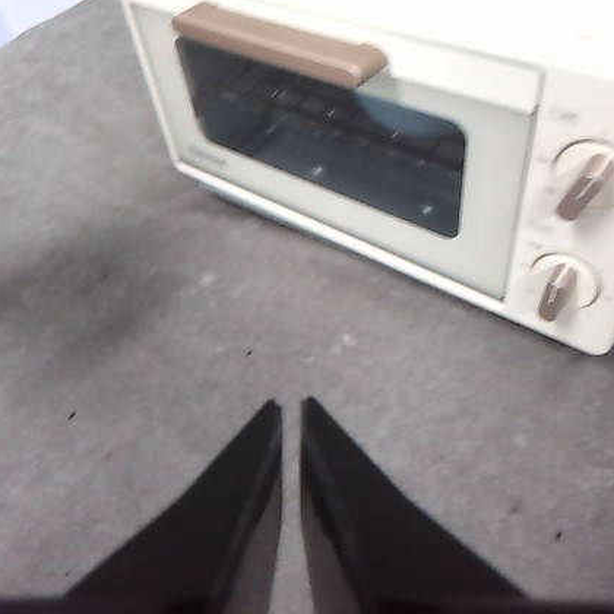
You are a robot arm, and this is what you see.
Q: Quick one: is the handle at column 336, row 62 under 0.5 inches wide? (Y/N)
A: N
